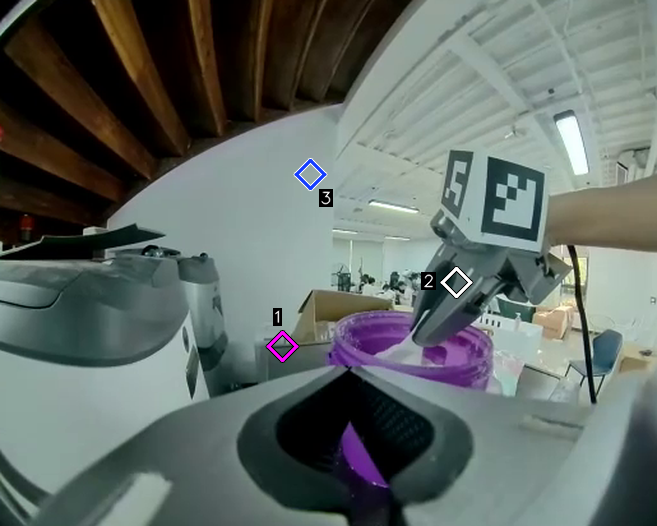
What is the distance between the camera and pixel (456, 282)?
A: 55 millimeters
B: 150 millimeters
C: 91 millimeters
B
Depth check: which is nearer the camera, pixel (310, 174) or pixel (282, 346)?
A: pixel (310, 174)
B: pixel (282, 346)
B
